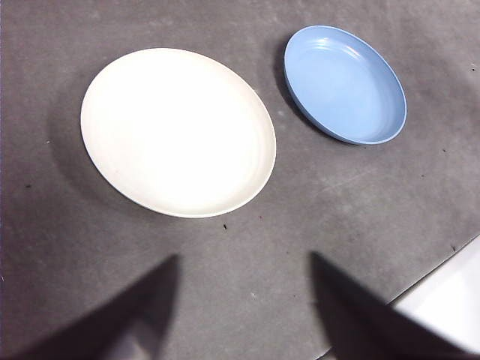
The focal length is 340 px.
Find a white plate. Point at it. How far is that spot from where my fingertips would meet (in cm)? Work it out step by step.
Where the fingertips would meet: pixel (248, 262), depth: about 12.3 cm
White plate: pixel (178, 130), depth: about 37.4 cm
Ahead = object depth - fingertip depth = 37.4 - 12.3 = 25.1 cm
Right of the fingertips: about -7.4 cm
Down from the fingertips: about -8.4 cm
Distance = sqrt(ahead^2 + right^2 + down^2) = sqrt(25.1^2 + (-7.4)^2 + (-8.4)^2) = 27.5 cm
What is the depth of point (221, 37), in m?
0.46
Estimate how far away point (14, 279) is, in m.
0.27
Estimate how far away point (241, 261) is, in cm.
34.5
